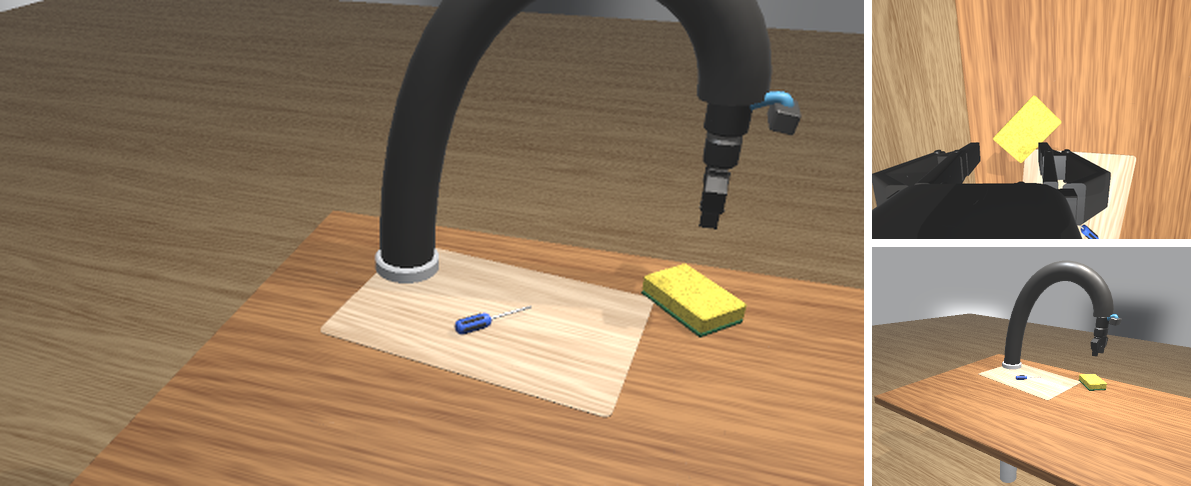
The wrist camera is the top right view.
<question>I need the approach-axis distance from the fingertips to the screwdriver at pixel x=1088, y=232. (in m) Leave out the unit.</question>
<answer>0.111</answer>
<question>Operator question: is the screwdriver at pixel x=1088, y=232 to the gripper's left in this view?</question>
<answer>nope</answer>
